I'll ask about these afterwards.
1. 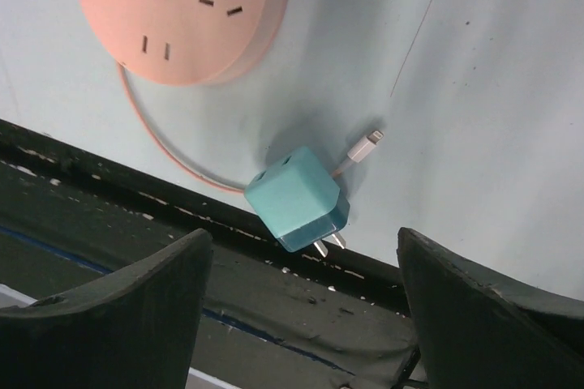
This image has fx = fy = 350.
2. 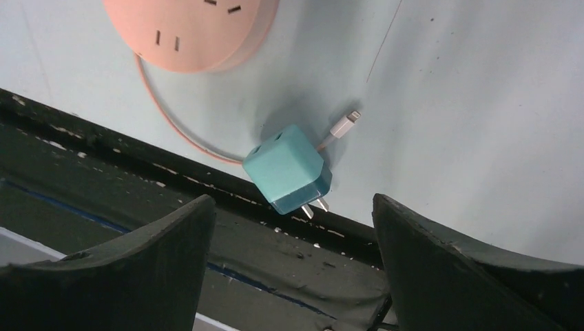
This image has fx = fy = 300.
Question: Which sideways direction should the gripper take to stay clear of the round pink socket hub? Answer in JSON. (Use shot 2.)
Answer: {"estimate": "right"}

